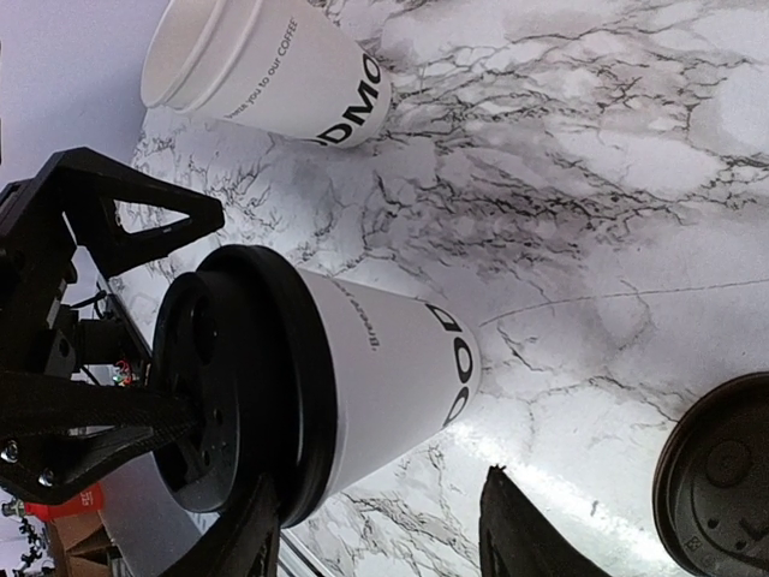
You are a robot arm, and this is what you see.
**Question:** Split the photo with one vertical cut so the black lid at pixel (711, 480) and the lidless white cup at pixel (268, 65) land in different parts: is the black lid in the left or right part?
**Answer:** right

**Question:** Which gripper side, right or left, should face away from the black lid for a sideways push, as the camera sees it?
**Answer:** left

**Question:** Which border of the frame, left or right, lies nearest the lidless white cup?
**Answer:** left

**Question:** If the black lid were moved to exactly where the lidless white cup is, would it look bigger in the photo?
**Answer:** no

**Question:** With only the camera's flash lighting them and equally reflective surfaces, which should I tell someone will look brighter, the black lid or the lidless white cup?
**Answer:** the black lid

